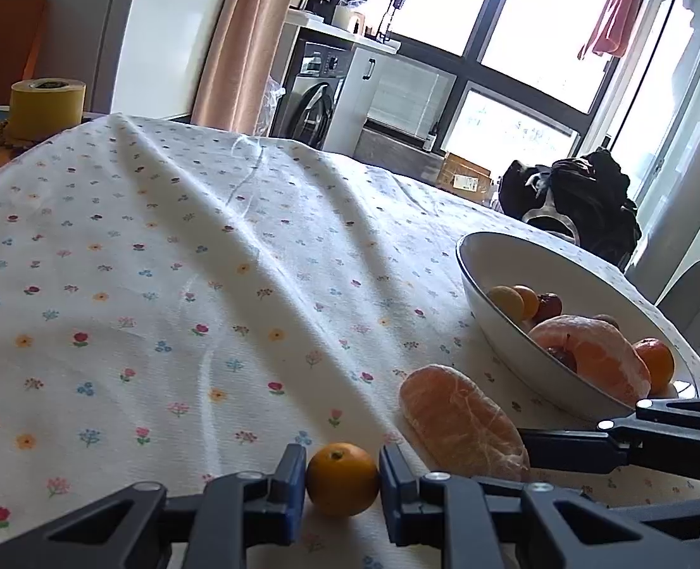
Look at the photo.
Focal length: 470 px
Estimate how far from the lens pixel (633, 158) is.
65.4 in.

What is the depth value of pixel (545, 509)?
3.0 in.

Is pixel (331, 238) nearer than 33 in to the camera or not?
Yes.

how far between pixel (545, 509) and pixel (264, 182)
14.7 in.

Where along the depth axis is pixel (368, 23), counting from the camera?
99.2 in.

How far does pixel (264, 182) lie from the point of view of this shot?
16.0 in.

